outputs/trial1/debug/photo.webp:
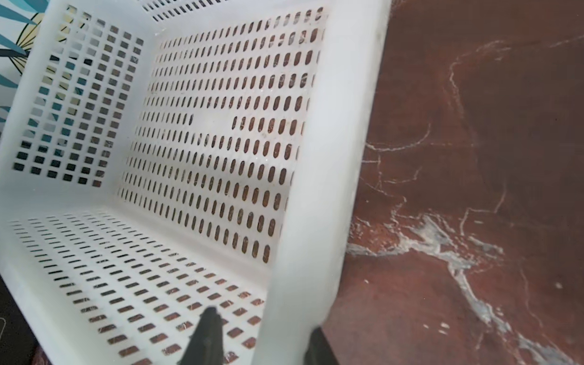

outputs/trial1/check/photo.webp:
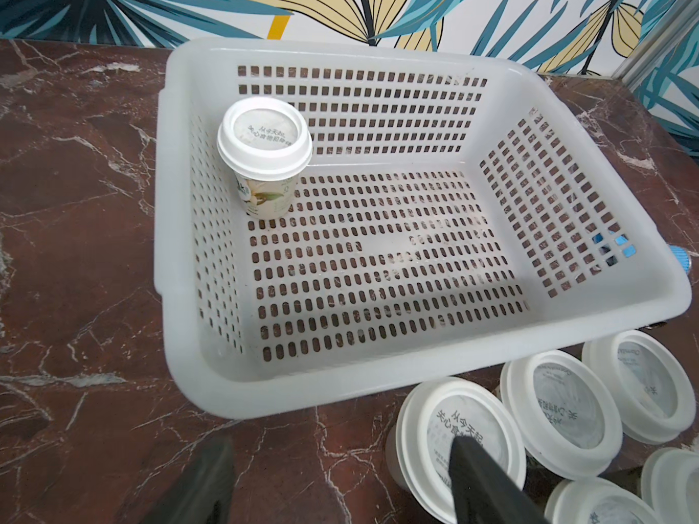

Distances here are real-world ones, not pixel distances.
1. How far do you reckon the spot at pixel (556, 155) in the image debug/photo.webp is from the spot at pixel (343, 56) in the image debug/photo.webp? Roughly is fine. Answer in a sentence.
The estimated distance from the spot at pixel (343, 56) in the image debug/photo.webp to the spot at pixel (556, 155) in the image debug/photo.webp is 115 millimetres.
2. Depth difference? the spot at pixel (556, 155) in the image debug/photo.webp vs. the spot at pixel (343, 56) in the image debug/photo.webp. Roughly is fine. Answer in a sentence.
Seen from the camera, the spot at pixel (556, 155) in the image debug/photo.webp lies further off than the spot at pixel (343, 56) in the image debug/photo.webp by about 59 millimetres.
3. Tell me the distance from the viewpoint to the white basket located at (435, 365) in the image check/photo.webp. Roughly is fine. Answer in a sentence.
The range from the camera to the white basket located at (435, 365) in the image check/photo.webp is 176 millimetres.
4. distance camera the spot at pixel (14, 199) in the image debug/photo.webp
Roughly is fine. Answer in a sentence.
The estimated depth of the spot at pixel (14, 199) in the image debug/photo.webp from the camera is 278 millimetres.
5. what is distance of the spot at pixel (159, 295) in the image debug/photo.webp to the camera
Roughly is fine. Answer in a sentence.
Seen from the camera, the spot at pixel (159, 295) in the image debug/photo.webp lies at a depth of 185 millimetres.
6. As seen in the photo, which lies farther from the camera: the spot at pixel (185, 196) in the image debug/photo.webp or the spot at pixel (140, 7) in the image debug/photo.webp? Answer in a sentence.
From the camera's viewpoint, the farther of the spot at pixel (185, 196) in the image debug/photo.webp and the spot at pixel (140, 7) in the image debug/photo.webp is the spot at pixel (140, 7) in the image debug/photo.webp.
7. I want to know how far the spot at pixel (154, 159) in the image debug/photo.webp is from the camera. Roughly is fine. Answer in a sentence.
The distance from the camera to the spot at pixel (154, 159) in the image debug/photo.webp is 300 millimetres.
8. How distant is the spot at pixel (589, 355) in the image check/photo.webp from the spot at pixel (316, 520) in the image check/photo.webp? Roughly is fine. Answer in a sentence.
The actual distance between the spot at pixel (316, 520) in the image check/photo.webp and the spot at pixel (589, 355) in the image check/photo.webp is close to 214 millimetres.
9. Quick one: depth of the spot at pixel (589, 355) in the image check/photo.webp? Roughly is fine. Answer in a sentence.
Seen from the camera, the spot at pixel (589, 355) in the image check/photo.webp lies at a depth of 249 millimetres.
